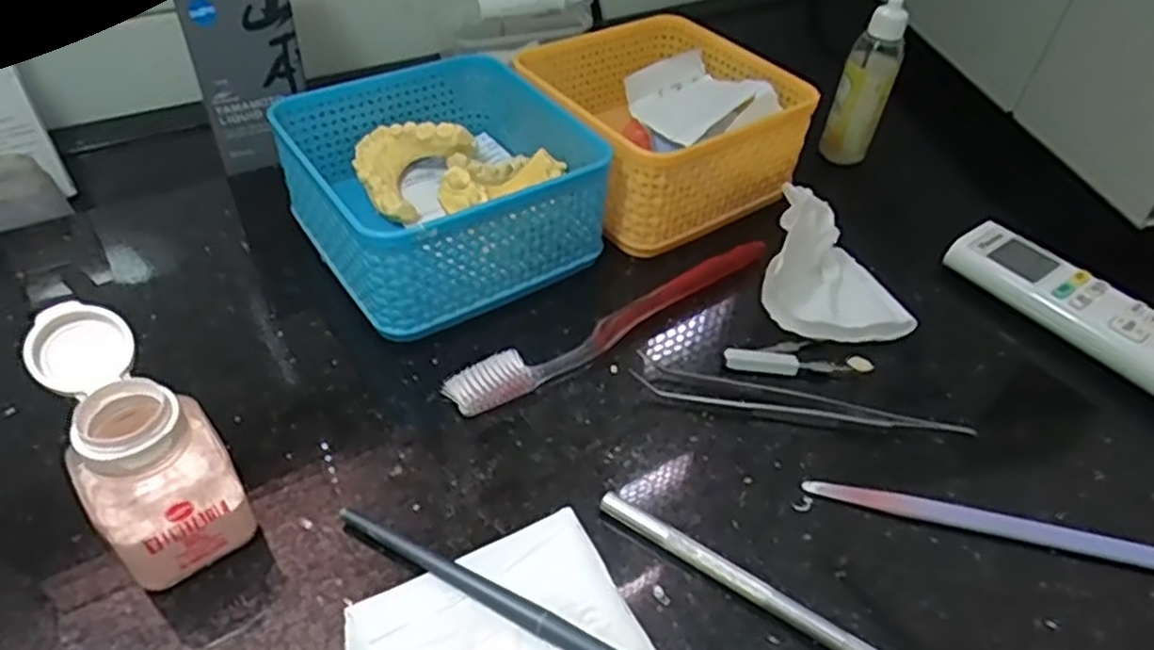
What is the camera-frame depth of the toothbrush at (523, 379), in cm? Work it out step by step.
Opposite edges: (440, 394), (764, 248)
True size across the view ~ 16.8 cm
Size in pixels = sqrt((764 - 440)**2 + (394 - 248)**2) = 355 px
Focal length ~ 740 px
Distance from the camera = focal length * true size / size in pixels = 740 * 16.8 / 355 = 35.0 cm
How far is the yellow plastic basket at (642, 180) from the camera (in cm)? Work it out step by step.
Opposite edges: (606, 202), (820, 95)
True size across the view ~ 14.0 cm
Size in pixels = sqrt((820 - 606)**2 + (202 - 95)**2) = 239 px
Distance from the camera = focal length * true size / size in pixels = 740 * 14.0 / 239 = 43.3 cm
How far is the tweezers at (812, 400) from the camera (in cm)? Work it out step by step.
Opposite edges: (639, 357), (977, 436)
True size across the view ~ 15.1 cm
Size in pixels = sqrt((977 - 639)**2 + (436 - 357)**2) = 347 px
Distance from the camera = focal length * true size / size in pixels = 740 * 15.1 / 347 = 32.2 cm
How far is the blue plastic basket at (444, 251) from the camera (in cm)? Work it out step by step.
Opposite edges: (300, 226), (611, 147)
True size across the view ~ 16.3 cm
Size in pixels = sqrt((611 - 300)**2 + (226 - 147)**2) = 321 px
Distance from the camera = focal length * true size / size in pixels = 740 * 16.3 / 321 = 37.6 cm
